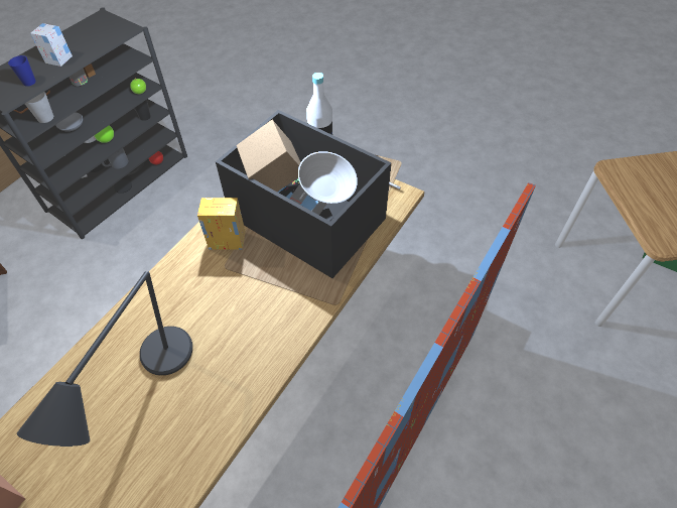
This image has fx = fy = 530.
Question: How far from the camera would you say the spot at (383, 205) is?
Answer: 1.47 metres.

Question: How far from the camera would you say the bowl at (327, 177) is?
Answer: 1.41 metres.

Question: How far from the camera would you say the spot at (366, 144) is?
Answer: 2.68 metres.

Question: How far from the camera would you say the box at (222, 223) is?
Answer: 1.39 metres.

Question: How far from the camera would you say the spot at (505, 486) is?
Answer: 1.71 metres.

